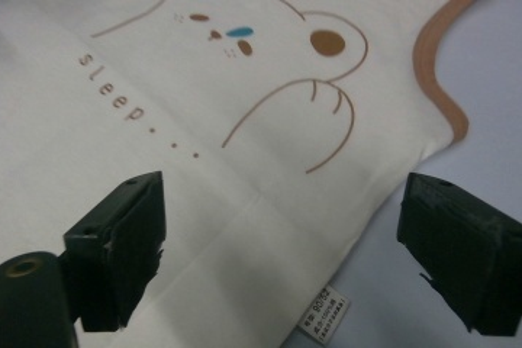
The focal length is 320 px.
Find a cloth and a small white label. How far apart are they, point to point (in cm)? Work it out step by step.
Cloth: at (255, 97), depth ~ 16.9 cm
Small white label: at (319, 321), depth ~ 11.8 cm
Difference across the image ~ 9.9 cm
Depth difference = 16.9 - 11.8 = 5.1 cm
Total distance = sqrt(difference across the image**2 + depth difference**2) = sqrt(9.9**2 + 5.1**2) = 11.1 cm
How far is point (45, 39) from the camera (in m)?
0.198
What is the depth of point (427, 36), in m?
0.187
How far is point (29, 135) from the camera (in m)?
0.163
